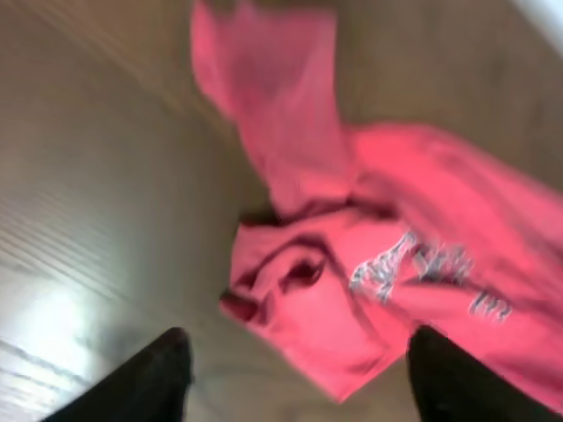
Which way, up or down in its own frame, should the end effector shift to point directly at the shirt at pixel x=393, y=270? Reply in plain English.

It's down.

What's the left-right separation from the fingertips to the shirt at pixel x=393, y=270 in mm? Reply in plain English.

That's 99 millimeters right.

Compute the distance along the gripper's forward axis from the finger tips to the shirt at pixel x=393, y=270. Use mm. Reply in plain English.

266 millimeters.

